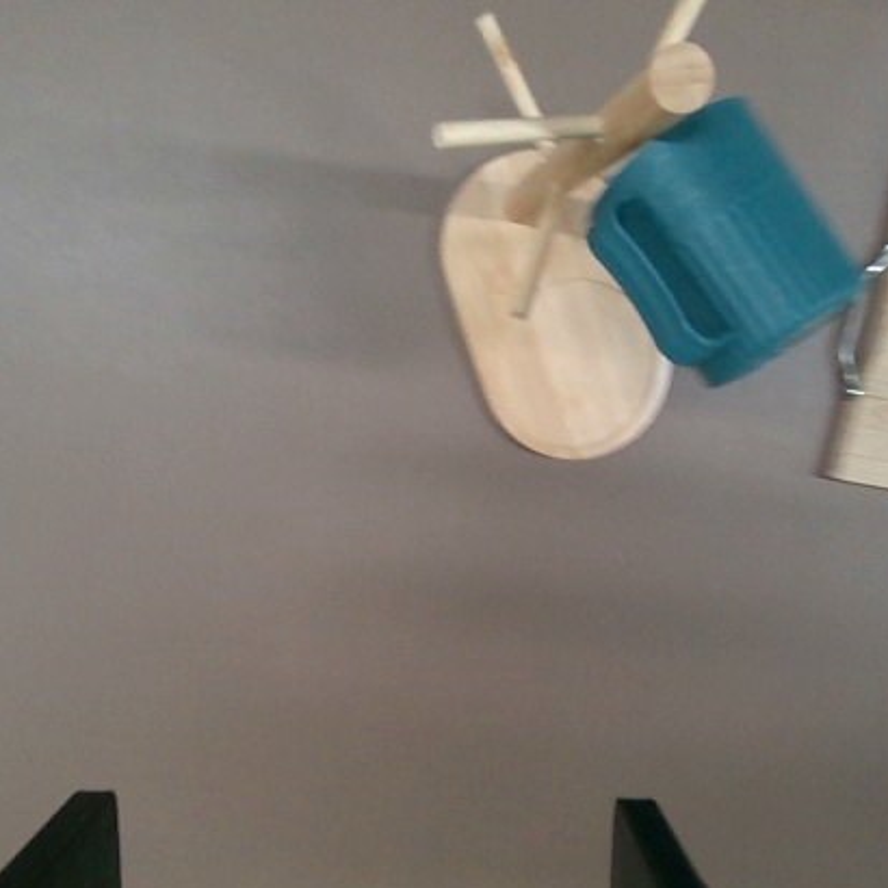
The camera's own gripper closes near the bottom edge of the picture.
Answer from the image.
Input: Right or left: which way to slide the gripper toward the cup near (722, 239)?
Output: Right
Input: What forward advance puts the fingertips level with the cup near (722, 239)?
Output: Roughly 186 millimeters
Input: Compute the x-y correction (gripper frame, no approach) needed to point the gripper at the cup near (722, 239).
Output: Right 131 millimeters, up 163 millimeters
